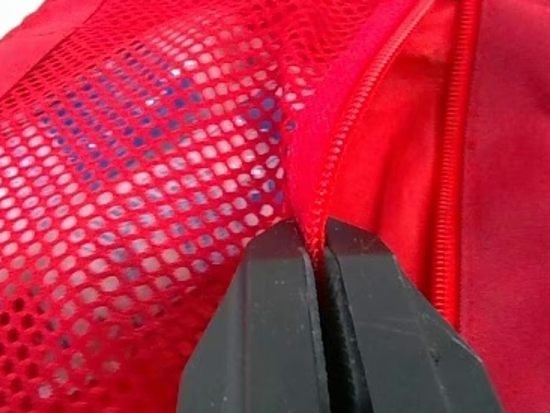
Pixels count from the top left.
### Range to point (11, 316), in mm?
101mm

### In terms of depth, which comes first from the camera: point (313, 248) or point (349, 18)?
point (313, 248)

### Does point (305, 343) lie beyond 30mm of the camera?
yes

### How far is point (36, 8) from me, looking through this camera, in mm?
193mm

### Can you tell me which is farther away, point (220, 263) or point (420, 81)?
point (420, 81)

